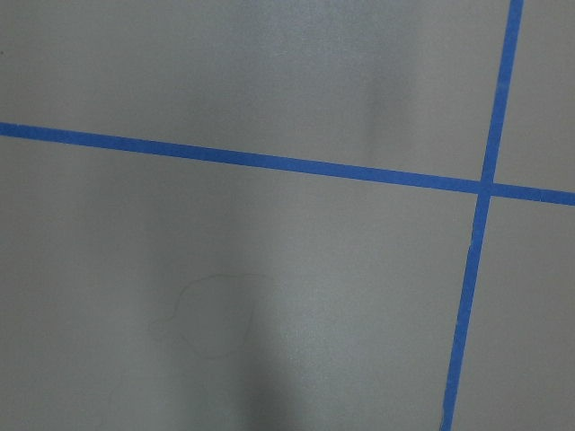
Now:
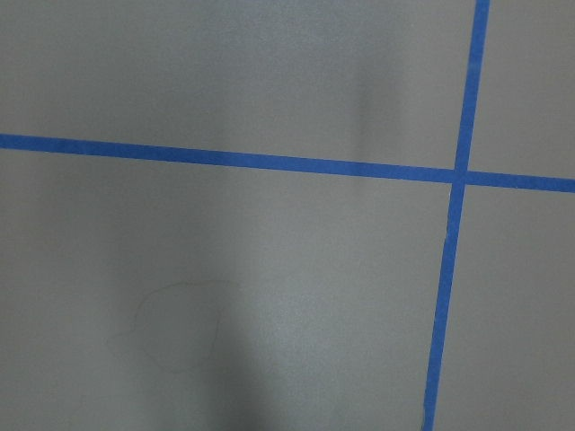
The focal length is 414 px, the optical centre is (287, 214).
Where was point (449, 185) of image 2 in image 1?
[475, 195]
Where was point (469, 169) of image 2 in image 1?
[495, 181]
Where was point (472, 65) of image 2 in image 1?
[501, 84]
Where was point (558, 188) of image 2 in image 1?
out of view
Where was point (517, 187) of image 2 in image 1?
[540, 200]
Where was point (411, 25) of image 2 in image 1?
[444, 46]
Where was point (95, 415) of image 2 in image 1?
[133, 395]
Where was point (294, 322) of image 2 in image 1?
[322, 318]
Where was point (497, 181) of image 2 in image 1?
[521, 194]
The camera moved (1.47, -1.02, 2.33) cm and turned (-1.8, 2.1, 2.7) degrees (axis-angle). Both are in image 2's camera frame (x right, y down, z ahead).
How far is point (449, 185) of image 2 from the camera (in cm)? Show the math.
Same point in image 1: (475, 195)
Lens distortion: small
Without the rotation = (475, 195) rotated by (1.8, -2.1, -2.7) degrees = (456, 174)
Shift in y = 174 − 185 = -11 px
Pixels from centre = 174 − 214 = -40 px
Depth = (focal length × move down − pixels from centre × move ahead) / shift = (414 × (-1.02) − (-40) × 2.33) / (-11) = (-422.28 − (-93.2)) / (-11) = -329.08 / (-11) = 29.9 cm
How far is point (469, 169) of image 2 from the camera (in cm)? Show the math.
Same point in image 1: (495, 181)
Lens distortion: small
Without the rotation = (495, 181) rotated by (1.8, -2.1, -2.7) degrees = (475, 159)
Shift in y = 159 − 169 = -10 px
Pixels from centre = 159 − 214 = -55 px
Depth = (focal length × move down − pixels from centre × move ahead) / shift = (414 × (-1.02) − (-55) × 2.33) / (-10) = (-422.28 − (-128.15)) / (-10) = -294.13 / (-10) = 29.4 cm
